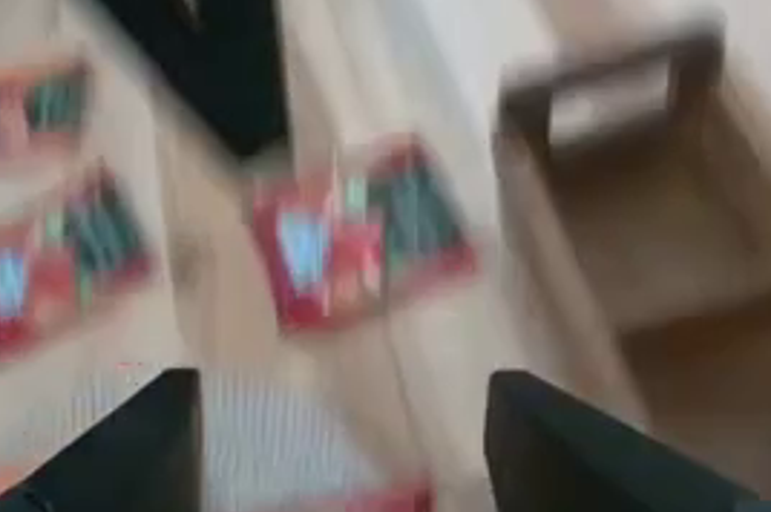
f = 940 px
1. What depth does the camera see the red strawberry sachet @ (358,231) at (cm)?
35.3cm.
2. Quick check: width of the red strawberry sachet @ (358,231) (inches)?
2.9in.
